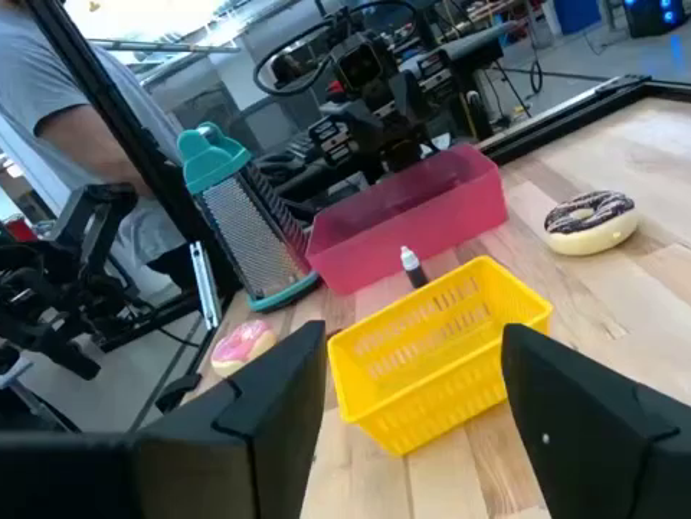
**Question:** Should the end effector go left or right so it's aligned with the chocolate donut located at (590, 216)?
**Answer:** Right

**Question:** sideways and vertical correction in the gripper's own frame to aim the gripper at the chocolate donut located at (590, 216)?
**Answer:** 18.8 cm to the right, 5.4 cm down

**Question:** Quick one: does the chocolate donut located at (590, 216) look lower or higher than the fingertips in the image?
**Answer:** Higher

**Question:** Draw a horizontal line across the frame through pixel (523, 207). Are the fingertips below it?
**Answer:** Yes

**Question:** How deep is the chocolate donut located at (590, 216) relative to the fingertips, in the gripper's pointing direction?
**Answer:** Approx. 31.6 cm

